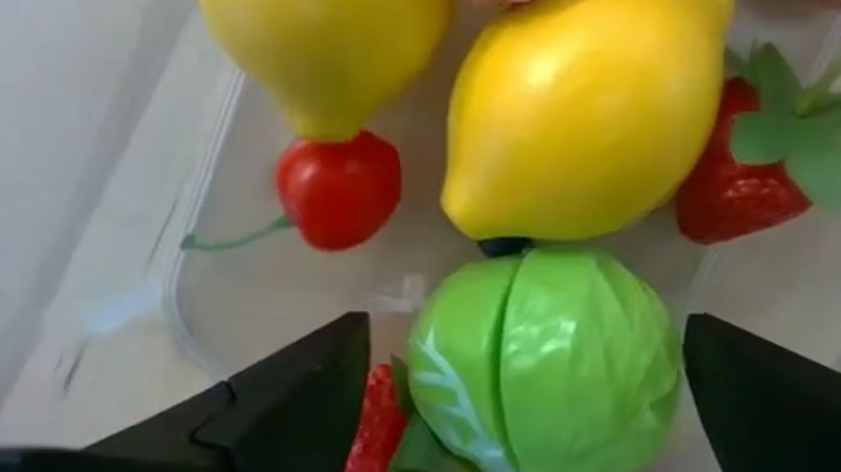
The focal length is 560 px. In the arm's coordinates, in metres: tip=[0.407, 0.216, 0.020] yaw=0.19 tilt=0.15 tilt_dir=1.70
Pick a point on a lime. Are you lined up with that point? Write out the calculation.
Lime: pixel (542, 365)
Going straight down, the gripper lands at: (541, 343)
Gap right in the image ≈ -0.002 m
Gap up in the image ≈ 0.002 m
Image right, in the arm's axes = (cos(yaw), sin(yaw)) = (cos(0.19), sin(0.19)) = (0.982, 0.189)
Image up, in the arm's axes = (-sin(yaw), cos(yaw)) = (-0.189, 0.982)
Move = gap right * image right + gap up * image up = -0.002 * (0.982, 0.189) + 0.002 * (-0.189, 0.982) = (-0.002, 0.002) m
Target = tip + move = (0.407, 0.216) + (-0.002, 0.002) = (0.405, 0.218) m
Length of the move = sqrt((-0.002)^2 + 0.002^2) = 0.003 m
Lined up (within 0.02 m)? 0.003 < 0.02, so yes
